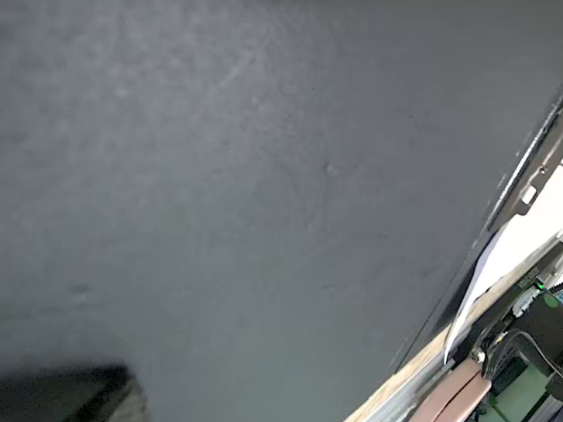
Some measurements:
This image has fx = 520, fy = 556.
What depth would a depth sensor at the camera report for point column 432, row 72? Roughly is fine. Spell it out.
One hundred millimetres
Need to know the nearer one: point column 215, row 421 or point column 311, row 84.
Point column 311, row 84
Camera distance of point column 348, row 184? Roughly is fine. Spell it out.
One hundred thirteen millimetres
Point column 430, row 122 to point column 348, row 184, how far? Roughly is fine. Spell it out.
Twenty-four millimetres
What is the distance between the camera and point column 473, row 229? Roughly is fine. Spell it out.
Two hundred five millimetres
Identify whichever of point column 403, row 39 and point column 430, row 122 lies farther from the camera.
Point column 430, row 122
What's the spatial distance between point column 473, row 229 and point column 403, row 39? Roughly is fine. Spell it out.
One hundred thirty-six millimetres
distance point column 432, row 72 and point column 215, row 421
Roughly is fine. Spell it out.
One hundred one millimetres
